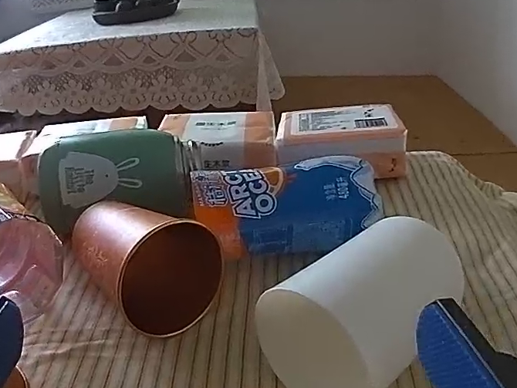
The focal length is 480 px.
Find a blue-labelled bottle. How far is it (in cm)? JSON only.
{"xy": [293, 207], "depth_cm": 30.5}
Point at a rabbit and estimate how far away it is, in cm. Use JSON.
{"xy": [116, 180], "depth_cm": 34.2}
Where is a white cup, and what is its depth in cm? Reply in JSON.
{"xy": [363, 315], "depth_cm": 18.8}
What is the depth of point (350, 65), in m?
1.76
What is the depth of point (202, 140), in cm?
42.2
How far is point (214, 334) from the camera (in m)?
0.28
